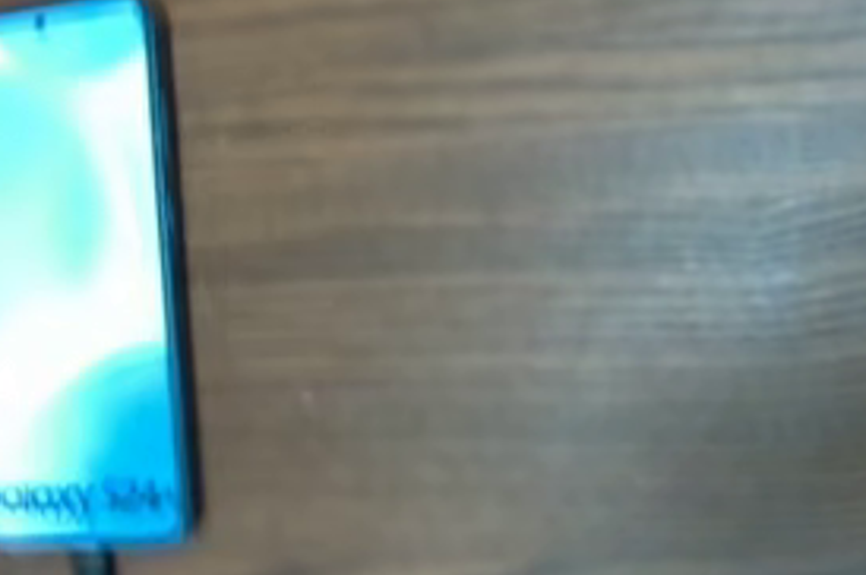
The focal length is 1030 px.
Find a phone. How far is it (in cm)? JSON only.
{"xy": [67, 276], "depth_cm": 30.2}
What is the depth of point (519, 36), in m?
0.271
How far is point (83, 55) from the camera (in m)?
0.296
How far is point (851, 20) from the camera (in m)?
0.249
